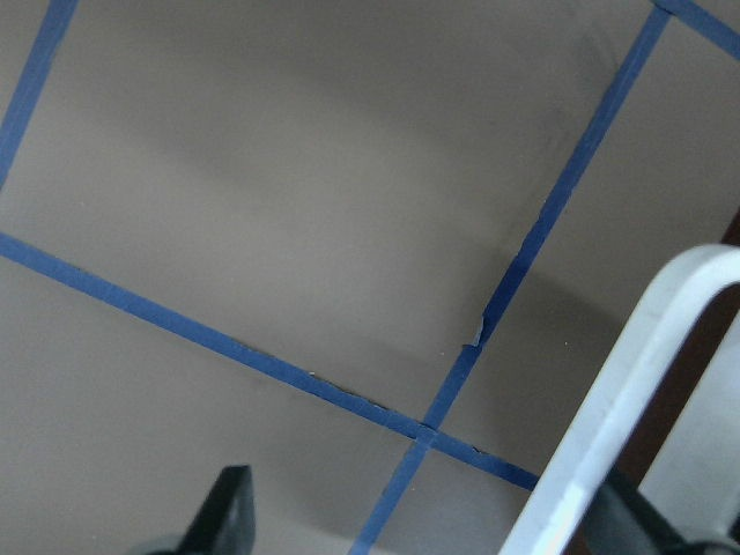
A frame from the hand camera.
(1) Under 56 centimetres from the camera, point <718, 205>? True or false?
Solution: True.
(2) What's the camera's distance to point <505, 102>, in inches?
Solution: 10.0 inches.
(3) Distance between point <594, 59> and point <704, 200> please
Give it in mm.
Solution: 93 millimetres.
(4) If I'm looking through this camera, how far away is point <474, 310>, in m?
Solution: 0.274 metres.
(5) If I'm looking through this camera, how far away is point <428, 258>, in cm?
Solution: 26.6 centimetres.
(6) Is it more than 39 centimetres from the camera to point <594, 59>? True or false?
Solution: False.
